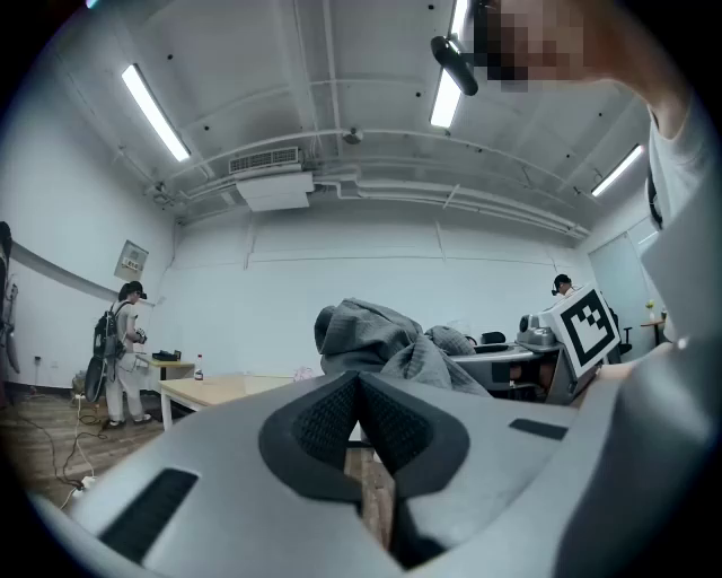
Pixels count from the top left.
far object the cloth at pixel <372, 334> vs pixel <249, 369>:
Pixel <249, 369>.
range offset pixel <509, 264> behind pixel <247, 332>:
0.32 meters.
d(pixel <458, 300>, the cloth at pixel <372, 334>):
2.18 meters.
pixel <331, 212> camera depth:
2.36 meters.
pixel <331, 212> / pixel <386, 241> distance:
0.92 meters.
